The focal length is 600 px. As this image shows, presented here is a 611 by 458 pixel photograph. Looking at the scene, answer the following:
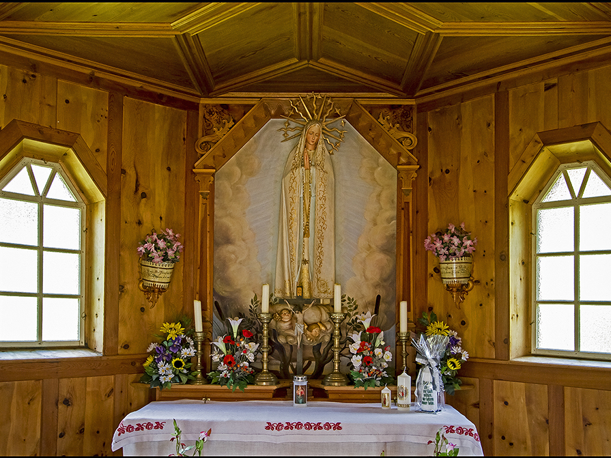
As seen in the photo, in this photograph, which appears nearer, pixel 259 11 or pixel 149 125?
pixel 259 11

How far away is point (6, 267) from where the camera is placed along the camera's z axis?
162 inches

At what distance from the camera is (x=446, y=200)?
4657 mm

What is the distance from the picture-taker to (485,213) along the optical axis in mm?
4461

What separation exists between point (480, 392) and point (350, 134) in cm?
219

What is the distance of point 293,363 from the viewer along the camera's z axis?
4.65 m

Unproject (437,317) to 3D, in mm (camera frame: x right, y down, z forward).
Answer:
(1008, 670, 4595)

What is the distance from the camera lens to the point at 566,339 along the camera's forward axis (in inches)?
167

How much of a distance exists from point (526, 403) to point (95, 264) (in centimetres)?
320

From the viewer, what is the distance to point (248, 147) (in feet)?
15.9

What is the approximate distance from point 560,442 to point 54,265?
12.1 ft

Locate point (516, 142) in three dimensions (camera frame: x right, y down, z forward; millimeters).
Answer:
(1520, -620, 4347)

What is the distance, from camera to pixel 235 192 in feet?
15.8

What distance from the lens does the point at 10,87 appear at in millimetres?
3984

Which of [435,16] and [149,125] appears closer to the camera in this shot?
[435,16]

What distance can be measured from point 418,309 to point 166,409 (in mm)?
1989

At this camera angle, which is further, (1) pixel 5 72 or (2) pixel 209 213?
(2) pixel 209 213

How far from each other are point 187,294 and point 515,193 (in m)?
2.58

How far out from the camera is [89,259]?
4.49 metres

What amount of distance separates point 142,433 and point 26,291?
1344 millimetres

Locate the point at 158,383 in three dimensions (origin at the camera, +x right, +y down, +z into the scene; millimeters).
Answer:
(-1040, 1088, 4265)
